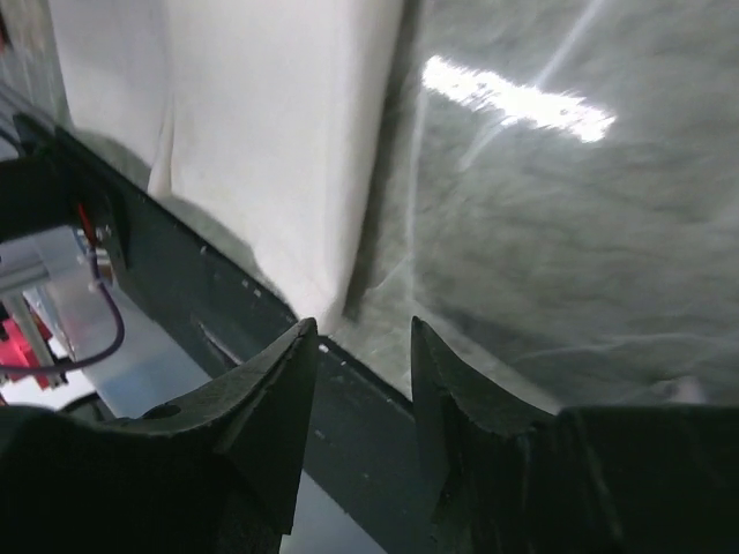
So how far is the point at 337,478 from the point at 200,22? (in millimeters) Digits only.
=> 240
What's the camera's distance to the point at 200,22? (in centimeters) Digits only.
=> 19
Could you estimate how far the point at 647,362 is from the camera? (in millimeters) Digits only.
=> 116
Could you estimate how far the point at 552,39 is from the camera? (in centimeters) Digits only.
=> 10
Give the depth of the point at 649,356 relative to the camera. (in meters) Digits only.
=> 0.11
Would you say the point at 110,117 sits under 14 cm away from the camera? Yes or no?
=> No.
